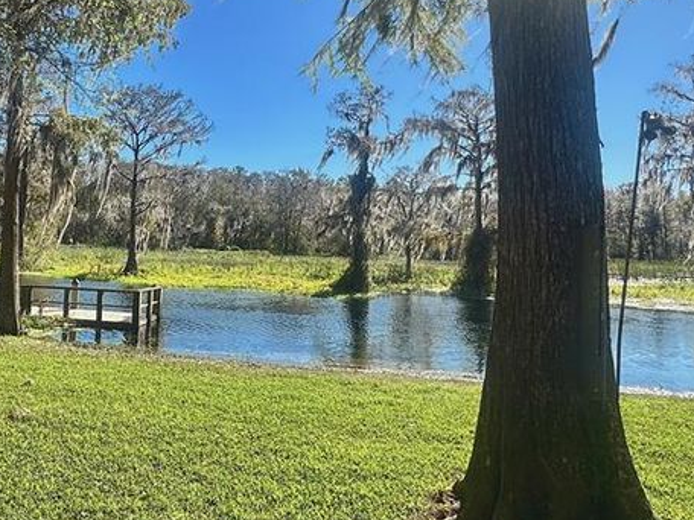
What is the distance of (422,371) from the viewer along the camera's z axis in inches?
405

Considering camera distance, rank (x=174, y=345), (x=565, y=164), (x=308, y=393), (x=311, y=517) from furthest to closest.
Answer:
(x=174, y=345), (x=308, y=393), (x=311, y=517), (x=565, y=164)

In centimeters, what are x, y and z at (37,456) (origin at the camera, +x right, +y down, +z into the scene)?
(-190, 121, 400)

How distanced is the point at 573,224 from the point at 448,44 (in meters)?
2.87

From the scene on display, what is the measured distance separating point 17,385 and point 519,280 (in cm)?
485

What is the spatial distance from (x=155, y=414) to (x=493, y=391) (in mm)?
3125

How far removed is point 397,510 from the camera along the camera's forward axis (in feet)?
12.1

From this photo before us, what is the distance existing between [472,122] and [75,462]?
2102 centimetres

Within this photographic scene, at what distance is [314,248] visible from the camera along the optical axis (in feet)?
141

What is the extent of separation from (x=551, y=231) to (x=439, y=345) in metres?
10.6

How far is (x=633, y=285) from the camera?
2970 cm

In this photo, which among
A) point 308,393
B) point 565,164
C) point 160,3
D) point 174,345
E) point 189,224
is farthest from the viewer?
point 189,224

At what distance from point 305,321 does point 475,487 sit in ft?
43.2

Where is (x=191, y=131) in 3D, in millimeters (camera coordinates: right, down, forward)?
(-6507, -5341, 27145)

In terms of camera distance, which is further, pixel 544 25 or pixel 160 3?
pixel 160 3

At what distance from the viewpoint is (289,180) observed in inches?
2014

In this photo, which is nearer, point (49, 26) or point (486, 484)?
point (486, 484)

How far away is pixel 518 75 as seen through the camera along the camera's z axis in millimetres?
3005

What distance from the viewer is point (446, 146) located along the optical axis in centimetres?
2344

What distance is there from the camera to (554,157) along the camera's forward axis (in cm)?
295

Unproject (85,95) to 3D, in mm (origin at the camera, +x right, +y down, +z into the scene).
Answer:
(-3573, -2256, 8650)

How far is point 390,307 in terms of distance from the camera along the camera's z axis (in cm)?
1985

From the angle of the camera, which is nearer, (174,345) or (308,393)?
(308,393)
